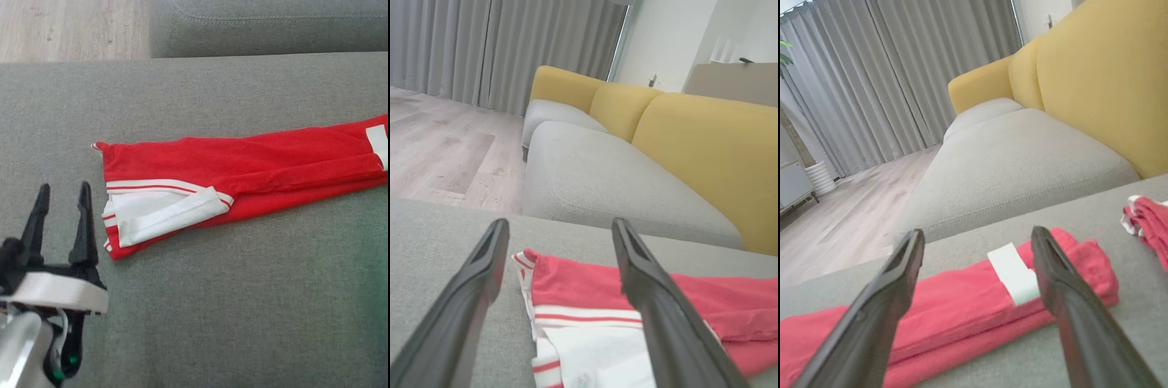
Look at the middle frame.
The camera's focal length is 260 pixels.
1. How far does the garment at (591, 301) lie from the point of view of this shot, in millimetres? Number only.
226
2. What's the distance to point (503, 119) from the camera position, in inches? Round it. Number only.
116
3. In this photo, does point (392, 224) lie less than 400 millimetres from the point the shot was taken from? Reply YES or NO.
YES
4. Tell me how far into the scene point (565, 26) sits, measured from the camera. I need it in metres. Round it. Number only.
3.20
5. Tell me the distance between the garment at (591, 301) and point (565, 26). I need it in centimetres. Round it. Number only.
365
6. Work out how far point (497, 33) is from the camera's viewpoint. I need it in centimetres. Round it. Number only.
307
